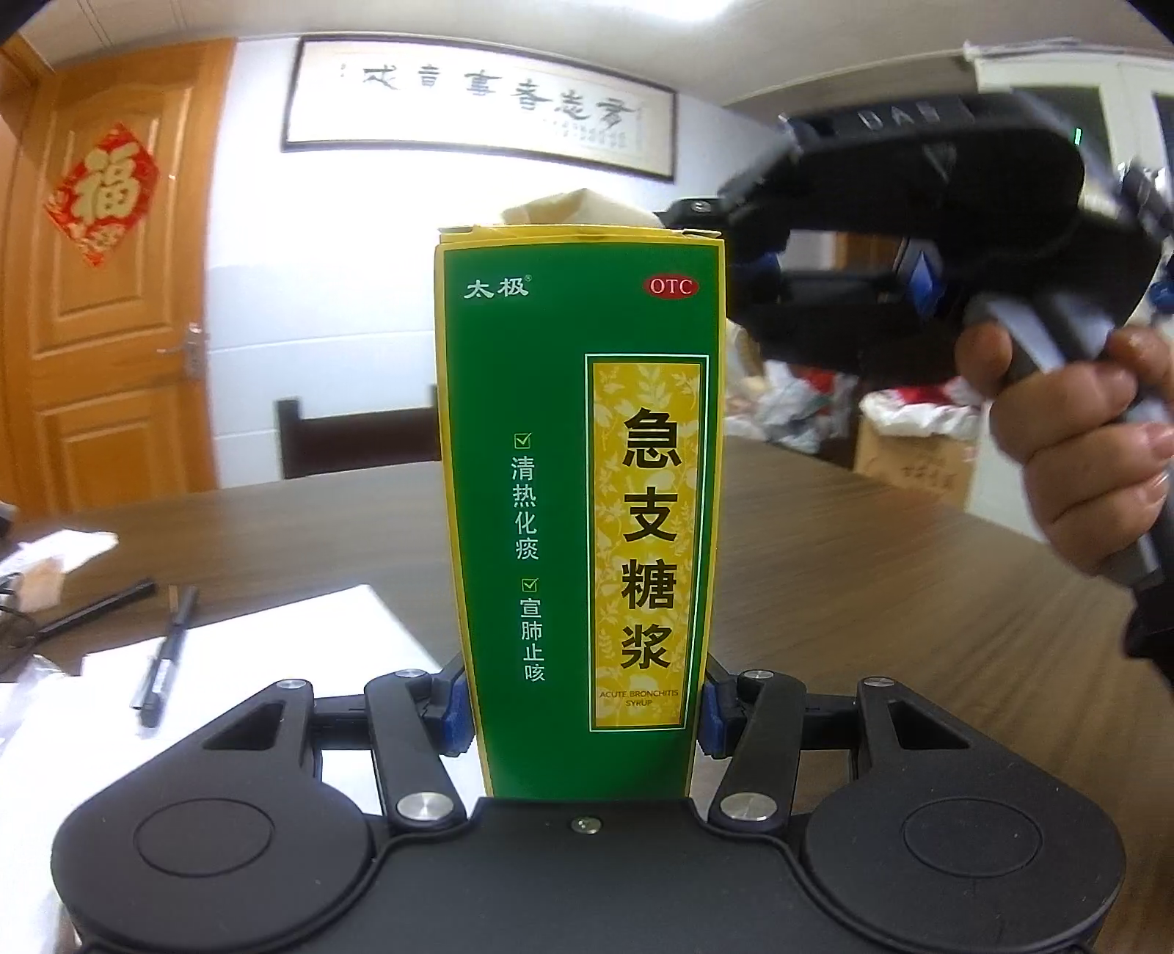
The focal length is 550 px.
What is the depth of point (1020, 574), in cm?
38.8
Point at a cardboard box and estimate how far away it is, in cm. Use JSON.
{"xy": [935, 465], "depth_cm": 118.1}
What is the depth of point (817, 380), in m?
2.447
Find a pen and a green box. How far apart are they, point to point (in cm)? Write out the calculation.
Pen: at (161, 674), depth: about 21.4 cm
Green box: at (580, 339), depth: about 8.5 cm
Offset across the image: about 25.0 cm
Depth offset = 21.4 - 8.5 = 12.9 cm
Straight-line distance = sqrt(offset across the image^2 + depth offset^2) = sqrt(25.0^2 + 12.9^2) = 28.1 cm
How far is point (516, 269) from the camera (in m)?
0.081
